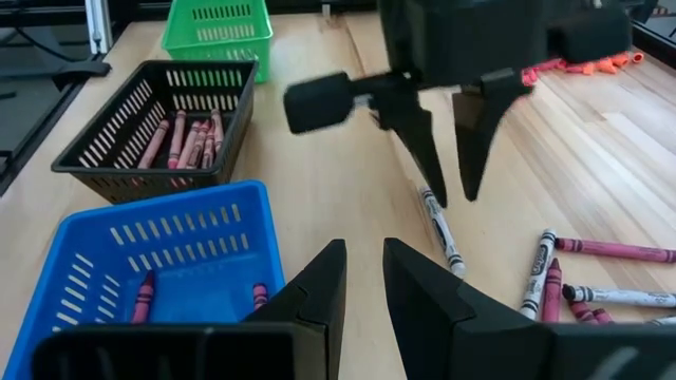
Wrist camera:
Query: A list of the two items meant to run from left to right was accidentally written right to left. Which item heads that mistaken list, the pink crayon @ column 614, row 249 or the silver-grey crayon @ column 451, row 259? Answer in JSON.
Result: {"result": "the pink crayon"}
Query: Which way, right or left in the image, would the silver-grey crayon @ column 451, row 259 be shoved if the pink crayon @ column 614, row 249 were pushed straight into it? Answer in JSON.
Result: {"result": "left"}
